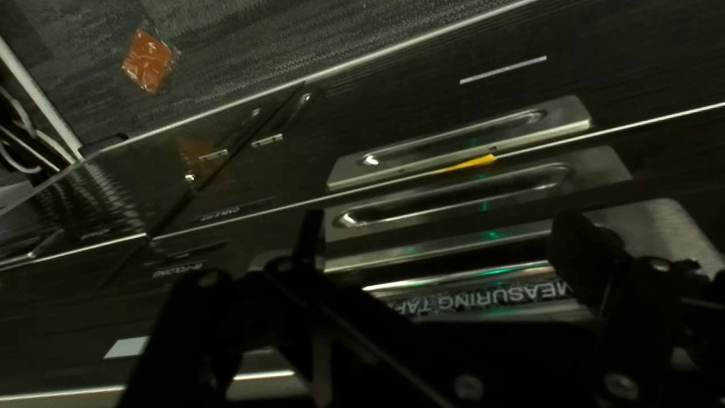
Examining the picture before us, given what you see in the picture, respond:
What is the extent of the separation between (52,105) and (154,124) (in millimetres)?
330

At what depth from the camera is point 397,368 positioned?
0.241ft

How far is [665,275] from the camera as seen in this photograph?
0.111 meters

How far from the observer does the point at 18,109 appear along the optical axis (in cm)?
126.8

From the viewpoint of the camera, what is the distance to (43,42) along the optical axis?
3.850ft

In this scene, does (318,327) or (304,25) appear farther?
(304,25)

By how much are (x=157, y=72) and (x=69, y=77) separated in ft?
0.957

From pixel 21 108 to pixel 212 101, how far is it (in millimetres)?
621

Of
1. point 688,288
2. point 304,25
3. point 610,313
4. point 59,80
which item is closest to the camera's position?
point 610,313

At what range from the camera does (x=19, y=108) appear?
126.8 cm

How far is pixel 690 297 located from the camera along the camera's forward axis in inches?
4.33

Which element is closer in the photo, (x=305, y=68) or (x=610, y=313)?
(x=610, y=313)

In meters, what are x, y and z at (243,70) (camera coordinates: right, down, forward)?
(-0.320, -0.361, 1.110)

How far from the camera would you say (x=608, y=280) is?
4.93 inches

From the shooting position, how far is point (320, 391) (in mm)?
101

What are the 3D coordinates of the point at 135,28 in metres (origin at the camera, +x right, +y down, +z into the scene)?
(-0.606, -0.472, 1.104)

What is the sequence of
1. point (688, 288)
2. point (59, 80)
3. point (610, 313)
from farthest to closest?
point (59, 80) > point (688, 288) > point (610, 313)

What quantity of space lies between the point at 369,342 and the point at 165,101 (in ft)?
4.274

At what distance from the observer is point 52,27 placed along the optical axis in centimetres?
114.6

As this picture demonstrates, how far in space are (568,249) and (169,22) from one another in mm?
1201

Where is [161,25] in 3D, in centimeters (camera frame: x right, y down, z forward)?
(-52.8, -47.0, 108.8)

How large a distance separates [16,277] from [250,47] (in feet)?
2.580

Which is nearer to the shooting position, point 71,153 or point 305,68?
point 305,68
